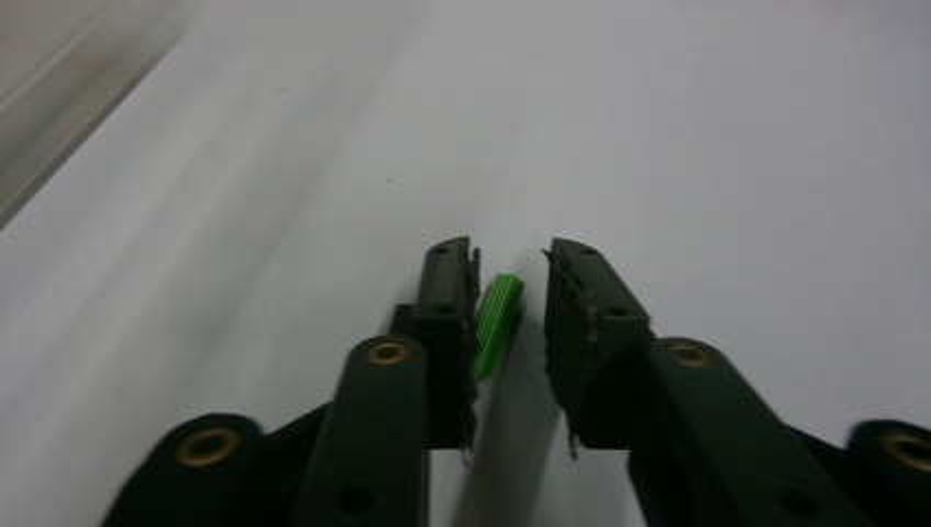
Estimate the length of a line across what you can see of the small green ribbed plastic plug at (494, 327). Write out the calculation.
Actual span ≈ 2.6 cm
Endpoints: (477, 380), (512, 274)
Apparent span = √((512 − 477)² + (380 − 274)²) = 112 px
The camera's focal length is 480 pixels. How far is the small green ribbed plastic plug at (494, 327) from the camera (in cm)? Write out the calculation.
Depth = focal length × actual span ÷ apparent span = 480 × 2.6 ÷ 112 = 11.1 cm
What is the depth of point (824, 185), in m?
0.135
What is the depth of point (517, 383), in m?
0.106
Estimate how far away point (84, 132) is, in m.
0.130
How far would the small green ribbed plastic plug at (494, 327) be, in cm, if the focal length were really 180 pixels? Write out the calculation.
Depth = focal length × actual span ÷ apparent span = 180 × 2.6 ÷ 112 = 4.2 cm
